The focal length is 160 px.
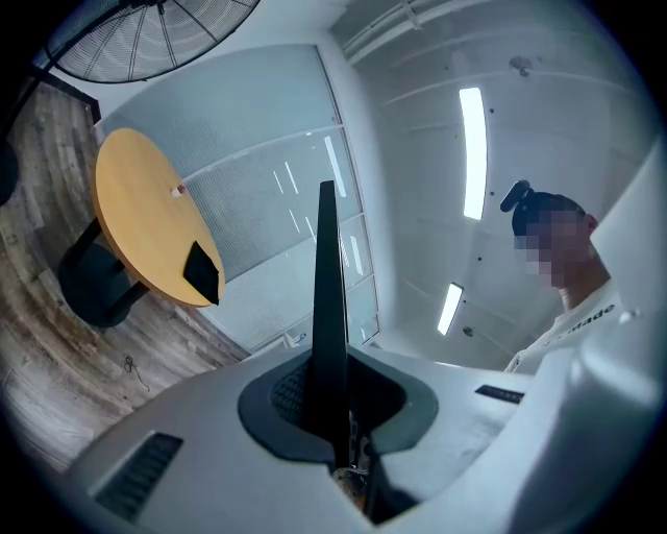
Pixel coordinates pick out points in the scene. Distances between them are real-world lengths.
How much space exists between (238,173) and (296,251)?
1029mm

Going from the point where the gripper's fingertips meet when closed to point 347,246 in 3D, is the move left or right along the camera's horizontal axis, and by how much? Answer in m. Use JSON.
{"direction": "right", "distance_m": 0.202}

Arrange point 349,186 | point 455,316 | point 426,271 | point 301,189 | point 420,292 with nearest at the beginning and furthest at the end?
point 301,189 → point 349,186 → point 455,316 → point 426,271 → point 420,292

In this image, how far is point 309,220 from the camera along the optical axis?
1.751 metres

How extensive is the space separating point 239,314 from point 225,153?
5.806ft

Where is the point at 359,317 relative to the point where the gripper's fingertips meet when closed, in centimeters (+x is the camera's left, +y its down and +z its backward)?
(-51.6, 94.4, -289.3)

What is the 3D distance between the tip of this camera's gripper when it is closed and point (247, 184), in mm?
1665

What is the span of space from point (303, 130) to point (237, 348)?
2741 millimetres

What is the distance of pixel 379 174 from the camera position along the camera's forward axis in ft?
6.351

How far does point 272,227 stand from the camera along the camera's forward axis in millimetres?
1586

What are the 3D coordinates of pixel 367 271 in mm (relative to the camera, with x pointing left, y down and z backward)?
(-580, 77, -2579)

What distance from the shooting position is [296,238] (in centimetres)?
176.6

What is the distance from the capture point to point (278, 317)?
2.081 metres

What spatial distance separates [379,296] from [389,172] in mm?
2236

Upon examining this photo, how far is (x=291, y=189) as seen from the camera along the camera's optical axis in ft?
4.963

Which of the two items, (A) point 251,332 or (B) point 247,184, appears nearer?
(B) point 247,184

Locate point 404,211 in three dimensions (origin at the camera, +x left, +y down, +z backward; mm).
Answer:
(-1225, -947, -2450)

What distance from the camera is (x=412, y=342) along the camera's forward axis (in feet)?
13.582

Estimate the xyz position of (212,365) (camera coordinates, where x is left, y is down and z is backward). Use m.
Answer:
(1.165, 0.956, -1.159)

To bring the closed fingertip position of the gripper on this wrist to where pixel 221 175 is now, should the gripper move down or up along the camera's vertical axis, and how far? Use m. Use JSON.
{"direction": "up", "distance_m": 0.888}

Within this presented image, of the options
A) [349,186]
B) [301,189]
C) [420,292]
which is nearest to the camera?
[301,189]

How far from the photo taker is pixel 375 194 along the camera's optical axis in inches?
80.60

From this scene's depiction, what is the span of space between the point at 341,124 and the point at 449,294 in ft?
8.611

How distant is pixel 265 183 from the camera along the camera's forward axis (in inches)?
53.83

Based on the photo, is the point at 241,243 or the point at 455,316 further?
the point at 455,316

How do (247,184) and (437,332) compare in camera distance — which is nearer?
(247,184)

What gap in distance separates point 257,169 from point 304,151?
0.514 meters
